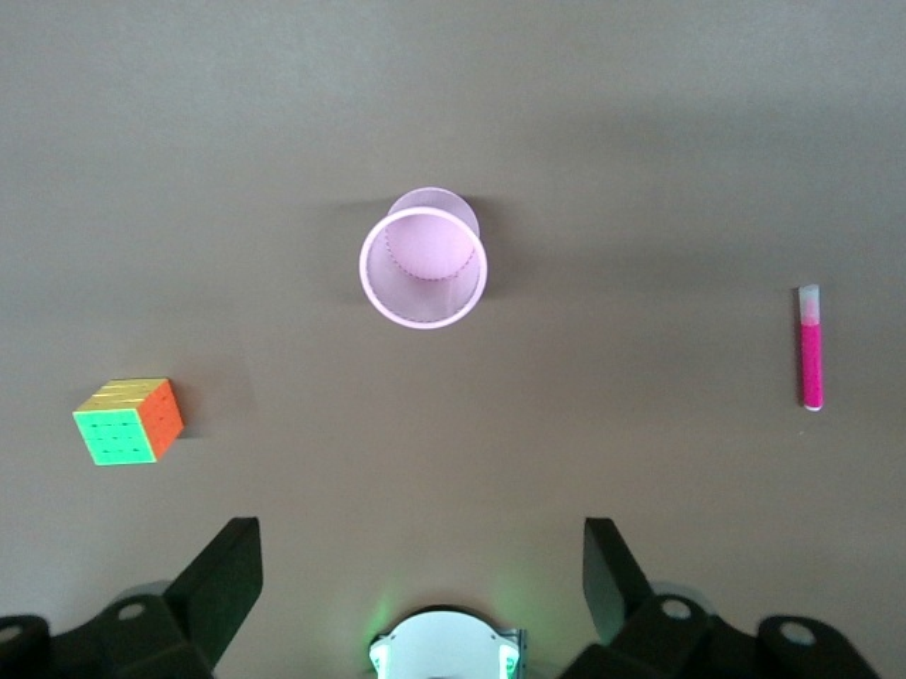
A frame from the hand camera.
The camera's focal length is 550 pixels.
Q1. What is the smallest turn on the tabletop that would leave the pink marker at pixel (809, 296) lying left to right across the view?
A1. 75 degrees

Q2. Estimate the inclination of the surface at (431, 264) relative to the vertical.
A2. 87 degrees

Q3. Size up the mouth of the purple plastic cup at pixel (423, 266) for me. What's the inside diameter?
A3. 8.3 cm

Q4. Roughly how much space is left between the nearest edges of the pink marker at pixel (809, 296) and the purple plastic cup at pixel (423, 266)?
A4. 29.1 cm

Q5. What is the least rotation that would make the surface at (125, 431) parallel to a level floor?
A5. 0 degrees

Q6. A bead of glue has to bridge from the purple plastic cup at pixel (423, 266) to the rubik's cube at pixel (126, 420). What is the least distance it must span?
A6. 25.1 cm

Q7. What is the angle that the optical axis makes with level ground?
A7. 66 degrees

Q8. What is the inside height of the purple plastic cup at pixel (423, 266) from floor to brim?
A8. 8.8 cm

